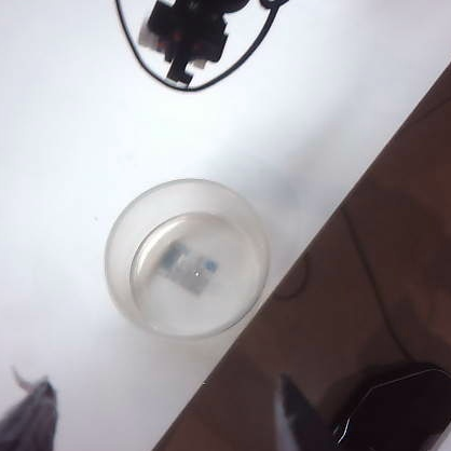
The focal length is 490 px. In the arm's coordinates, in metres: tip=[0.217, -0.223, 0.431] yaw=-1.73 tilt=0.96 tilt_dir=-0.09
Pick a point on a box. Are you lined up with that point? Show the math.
Box: at (187, 258)
Going straight down, the gripper lands at: (252, 436)
Gap right in the picture ≈ -0.055 m
Gap up in the picture ≈ 0.166 m
Picture right, in the arm's axes = (cos(yaw), sin(yaw)) = (cos(-1.73), sin(-1.73)) = (-0.159, -0.987)
Picture up, in the arm's axes = (-sin(yaw), cos(yaw)) = (0.987, -0.159)
Move = gap right × picture right + gap up × picture up = -0.055 × (-0.159, -0.987) + 0.166 × (0.987, -0.159) = (0.173, 0.028) m
Goal = tip + move = (0.217, -0.223) + (0.173, 0.028) = (0.390, -0.195) m
Distance to move = √(0.173² + 0.028²) = 0.175 m
Lined up (within 0.02 m)? 0.175 ≥ 0.02, so no
